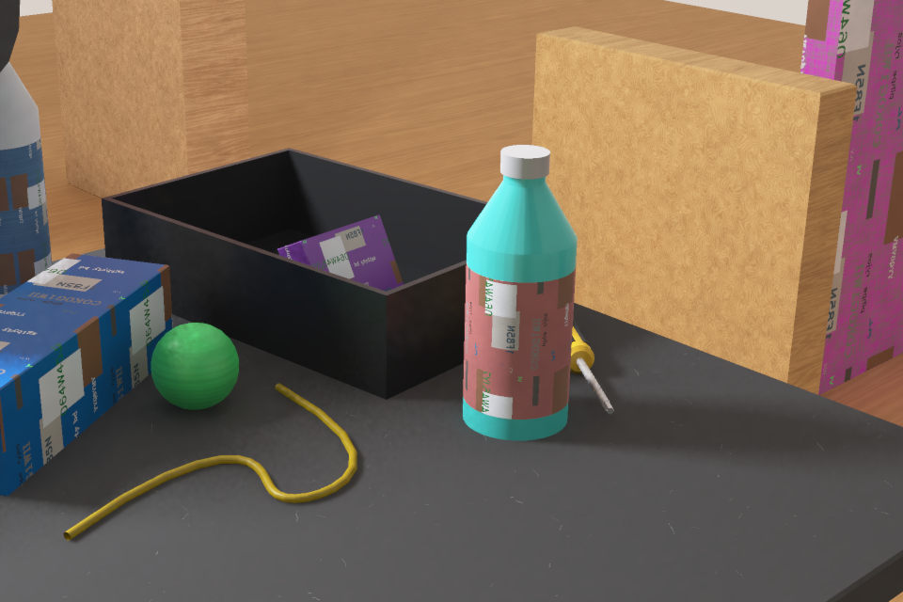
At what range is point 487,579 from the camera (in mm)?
763

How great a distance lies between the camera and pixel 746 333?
223.3cm

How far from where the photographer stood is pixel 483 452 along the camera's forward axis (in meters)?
0.896

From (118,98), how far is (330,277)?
2561mm

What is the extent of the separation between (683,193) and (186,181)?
1233 millimetres

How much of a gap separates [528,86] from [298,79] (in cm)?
76.5

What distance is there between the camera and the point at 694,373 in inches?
39.85

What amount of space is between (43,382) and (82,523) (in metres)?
0.102

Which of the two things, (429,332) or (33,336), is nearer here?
(33,336)

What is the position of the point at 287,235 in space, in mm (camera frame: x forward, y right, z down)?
(1259, -144, -57)

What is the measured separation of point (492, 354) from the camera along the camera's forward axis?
2.936ft

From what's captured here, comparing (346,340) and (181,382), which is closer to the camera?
(181,382)

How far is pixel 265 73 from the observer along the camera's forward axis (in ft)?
15.982

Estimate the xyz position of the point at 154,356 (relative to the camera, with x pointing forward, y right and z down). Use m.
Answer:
(0.925, -0.191, 0.036)

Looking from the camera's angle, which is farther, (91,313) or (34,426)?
(91,313)

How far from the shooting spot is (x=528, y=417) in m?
0.906

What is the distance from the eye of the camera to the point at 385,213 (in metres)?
1.194
